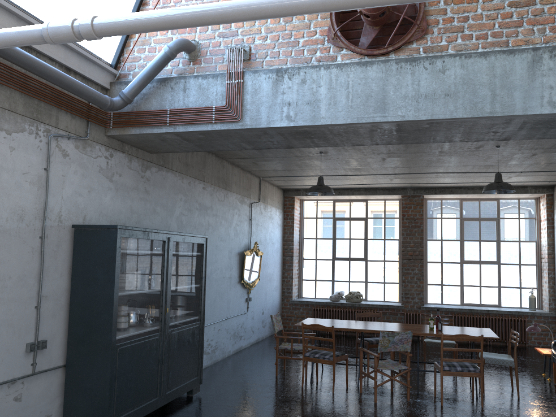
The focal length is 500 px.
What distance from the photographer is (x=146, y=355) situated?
5920mm

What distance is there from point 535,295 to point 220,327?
329 inches

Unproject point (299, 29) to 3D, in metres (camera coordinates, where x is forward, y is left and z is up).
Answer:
(5.68, -0.24, 2.03)

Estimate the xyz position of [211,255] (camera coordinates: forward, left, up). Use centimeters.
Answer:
(923, 122, -87)

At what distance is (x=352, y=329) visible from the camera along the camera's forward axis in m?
7.94

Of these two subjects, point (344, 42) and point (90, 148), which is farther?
point (90, 148)

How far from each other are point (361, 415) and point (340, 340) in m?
5.89

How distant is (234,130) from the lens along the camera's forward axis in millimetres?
5719

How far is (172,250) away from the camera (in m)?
6.53

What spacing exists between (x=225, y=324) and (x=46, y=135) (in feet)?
18.8

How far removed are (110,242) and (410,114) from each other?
3410 millimetres

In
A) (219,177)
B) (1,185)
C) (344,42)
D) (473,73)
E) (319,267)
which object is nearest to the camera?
(1,185)

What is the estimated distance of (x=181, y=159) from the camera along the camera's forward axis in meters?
8.06

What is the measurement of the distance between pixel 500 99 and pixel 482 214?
9.18m

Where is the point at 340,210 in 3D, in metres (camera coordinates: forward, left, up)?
(14.45, -1.81, -0.06)

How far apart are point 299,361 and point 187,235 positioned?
4.07m

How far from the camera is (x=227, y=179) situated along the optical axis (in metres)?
9.97

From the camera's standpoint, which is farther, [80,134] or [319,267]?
[319,267]

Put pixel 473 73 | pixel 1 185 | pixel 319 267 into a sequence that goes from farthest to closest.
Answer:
pixel 319 267, pixel 473 73, pixel 1 185

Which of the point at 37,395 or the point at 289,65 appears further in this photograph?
the point at 289,65

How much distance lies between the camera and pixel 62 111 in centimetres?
540

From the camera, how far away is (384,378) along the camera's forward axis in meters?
8.45

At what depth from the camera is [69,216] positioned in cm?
550
